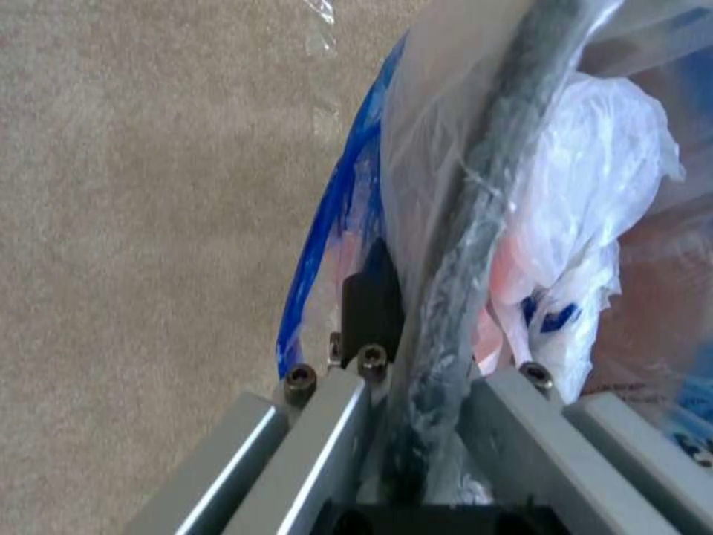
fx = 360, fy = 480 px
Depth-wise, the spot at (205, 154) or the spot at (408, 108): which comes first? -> the spot at (408, 108)
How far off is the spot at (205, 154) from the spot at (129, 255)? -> 4.9 inches
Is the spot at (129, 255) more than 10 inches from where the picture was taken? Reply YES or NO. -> YES
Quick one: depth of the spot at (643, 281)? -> 8.5 inches
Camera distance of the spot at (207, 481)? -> 2.8 inches
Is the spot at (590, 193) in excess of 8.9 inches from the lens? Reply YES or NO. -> NO
